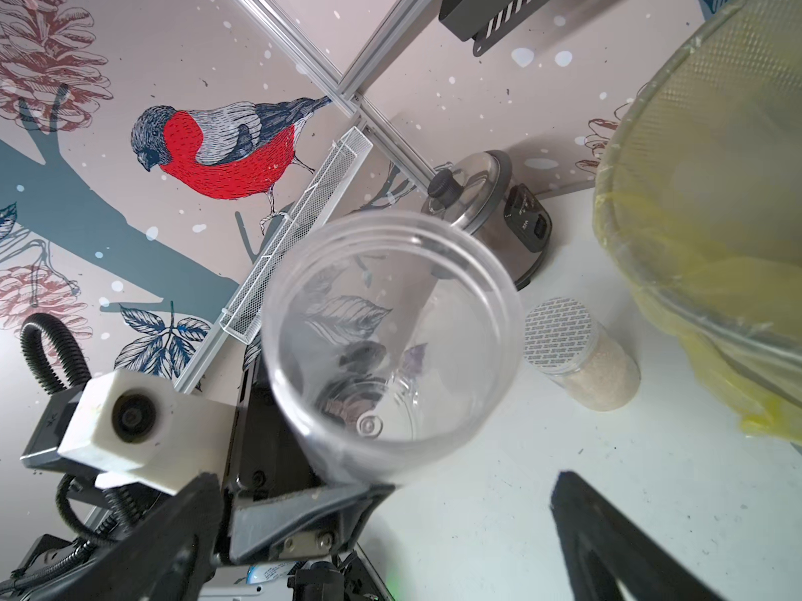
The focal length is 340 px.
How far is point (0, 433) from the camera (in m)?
0.52
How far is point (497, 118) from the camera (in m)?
0.65
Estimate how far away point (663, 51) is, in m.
0.44
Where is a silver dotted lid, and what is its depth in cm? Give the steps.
Position in the image: (561, 326)
Edge pixels: (535, 366), (580, 303)
Span in pixels = √((580 - 535)² + (366 - 303)²) = 77 px
Physical span ≈ 8.1 cm
Depth = focal length · physical span / span in pixels = 340 · 8.1 / 77 = 35.8 cm
